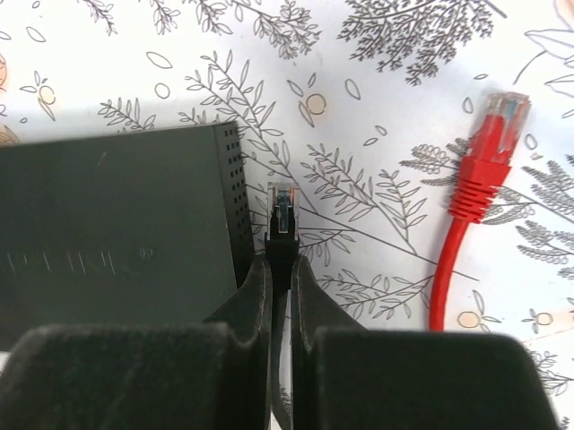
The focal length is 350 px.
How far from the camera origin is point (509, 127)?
4.57 inches

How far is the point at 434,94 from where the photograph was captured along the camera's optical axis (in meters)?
0.121

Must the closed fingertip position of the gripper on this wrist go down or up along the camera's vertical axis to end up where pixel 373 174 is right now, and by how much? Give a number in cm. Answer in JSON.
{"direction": "up", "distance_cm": 3.6}

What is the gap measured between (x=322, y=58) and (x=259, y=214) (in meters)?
0.065

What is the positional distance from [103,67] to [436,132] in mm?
133

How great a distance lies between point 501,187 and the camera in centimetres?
12.6

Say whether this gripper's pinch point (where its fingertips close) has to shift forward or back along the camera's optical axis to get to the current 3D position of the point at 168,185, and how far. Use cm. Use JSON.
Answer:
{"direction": "back", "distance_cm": 2.1}

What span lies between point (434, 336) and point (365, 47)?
113mm

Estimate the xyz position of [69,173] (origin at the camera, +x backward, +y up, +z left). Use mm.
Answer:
(-136, 18, 85)

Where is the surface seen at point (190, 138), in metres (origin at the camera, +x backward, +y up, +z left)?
(-0.123, 0.028, 0.034)

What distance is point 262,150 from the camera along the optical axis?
14.0 centimetres

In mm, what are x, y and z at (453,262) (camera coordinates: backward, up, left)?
(-133, -16, -63)

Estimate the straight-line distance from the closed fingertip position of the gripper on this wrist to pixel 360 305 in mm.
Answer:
38

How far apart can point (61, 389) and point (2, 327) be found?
0.187 meters

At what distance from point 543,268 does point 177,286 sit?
0.141m

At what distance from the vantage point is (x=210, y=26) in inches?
5.08

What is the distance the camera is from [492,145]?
115 millimetres

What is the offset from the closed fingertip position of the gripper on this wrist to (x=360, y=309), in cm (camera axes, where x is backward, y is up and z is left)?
(-0.4, -2.0, -3.3)

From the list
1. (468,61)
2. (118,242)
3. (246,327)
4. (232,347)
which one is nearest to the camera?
(232,347)

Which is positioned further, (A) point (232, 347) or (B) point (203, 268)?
(B) point (203, 268)

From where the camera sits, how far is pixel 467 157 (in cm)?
12.2

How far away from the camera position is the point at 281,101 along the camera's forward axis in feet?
0.435

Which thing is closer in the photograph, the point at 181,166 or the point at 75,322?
the point at 181,166

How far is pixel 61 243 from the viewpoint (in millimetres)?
146

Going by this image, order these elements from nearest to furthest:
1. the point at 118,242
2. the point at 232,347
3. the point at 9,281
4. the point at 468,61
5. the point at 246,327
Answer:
the point at 232,347 → the point at 246,327 → the point at 468,61 → the point at 118,242 → the point at 9,281

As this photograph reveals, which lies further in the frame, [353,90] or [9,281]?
[9,281]

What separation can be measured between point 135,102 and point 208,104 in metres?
0.032
